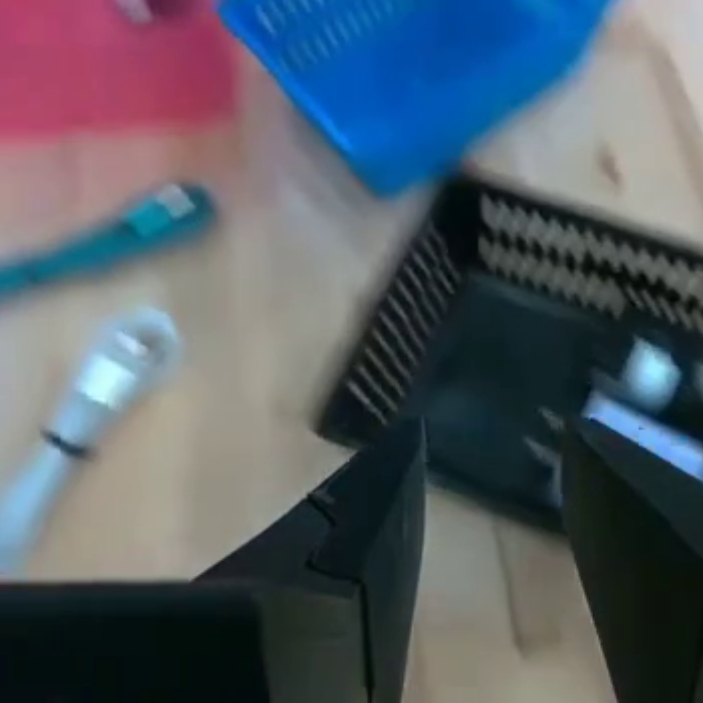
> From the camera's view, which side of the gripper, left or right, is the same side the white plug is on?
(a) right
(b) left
(b) left
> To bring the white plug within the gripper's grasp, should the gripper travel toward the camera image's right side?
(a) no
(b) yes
(a) no
